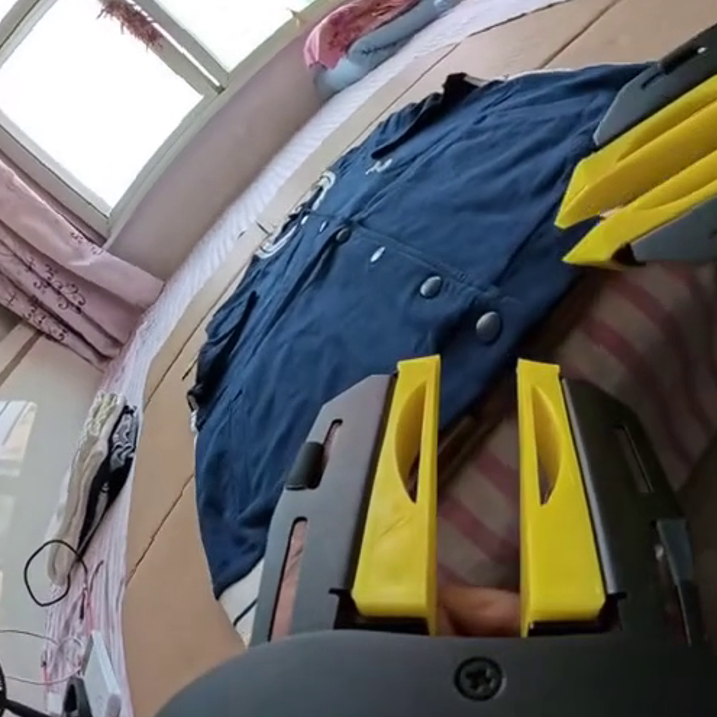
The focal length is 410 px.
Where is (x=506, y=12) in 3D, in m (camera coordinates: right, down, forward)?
(0.325, -0.932, 0.809)

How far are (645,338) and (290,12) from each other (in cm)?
279.7

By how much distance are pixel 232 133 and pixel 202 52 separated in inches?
24.49

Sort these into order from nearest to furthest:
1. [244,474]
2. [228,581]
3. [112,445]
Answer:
[228,581] < [244,474] < [112,445]

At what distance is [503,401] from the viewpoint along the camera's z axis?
233 mm

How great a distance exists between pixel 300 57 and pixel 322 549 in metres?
2.56

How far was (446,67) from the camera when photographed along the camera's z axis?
769 mm

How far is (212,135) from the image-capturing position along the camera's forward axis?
80.57 inches

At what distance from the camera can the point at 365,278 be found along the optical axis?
392 mm

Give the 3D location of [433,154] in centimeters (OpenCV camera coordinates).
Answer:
(8.1, -24.9, 45.7)

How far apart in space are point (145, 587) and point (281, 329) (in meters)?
0.38

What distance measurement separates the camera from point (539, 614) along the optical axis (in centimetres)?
5.6

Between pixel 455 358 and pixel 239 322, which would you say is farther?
pixel 239 322

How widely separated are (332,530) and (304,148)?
5.423 feet

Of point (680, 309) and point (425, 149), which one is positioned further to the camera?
point (425, 149)

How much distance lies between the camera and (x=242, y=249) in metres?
1.04

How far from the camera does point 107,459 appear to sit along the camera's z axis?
0.86 meters

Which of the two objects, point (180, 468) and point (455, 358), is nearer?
point (455, 358)

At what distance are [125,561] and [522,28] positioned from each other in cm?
117.8

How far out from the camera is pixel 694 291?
0.22m

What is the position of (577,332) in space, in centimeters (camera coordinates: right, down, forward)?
(13.8, -1.8, 23.4)

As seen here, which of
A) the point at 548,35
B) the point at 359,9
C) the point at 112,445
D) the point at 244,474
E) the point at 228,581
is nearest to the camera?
the point at 228,581

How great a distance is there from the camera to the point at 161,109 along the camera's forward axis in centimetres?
210.8
